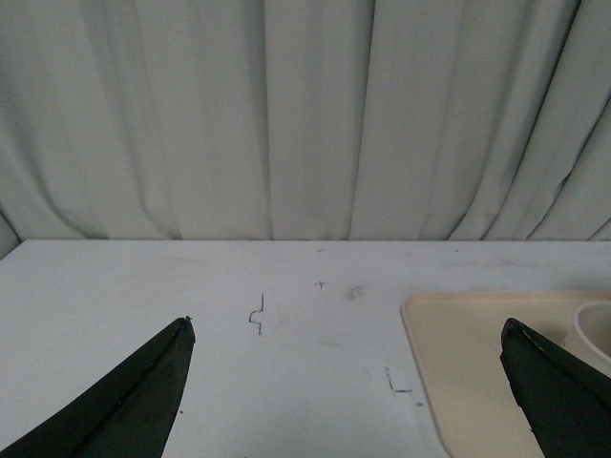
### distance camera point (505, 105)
roughly 46.3 centimeters

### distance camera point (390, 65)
roughly 42.5 centimeters

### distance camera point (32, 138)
roughly 49.6 centimeters

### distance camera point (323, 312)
roughly 46.7 centimeters

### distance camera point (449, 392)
roughly 36.5 centimeters

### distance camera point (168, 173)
roughly 51.4 centimeters

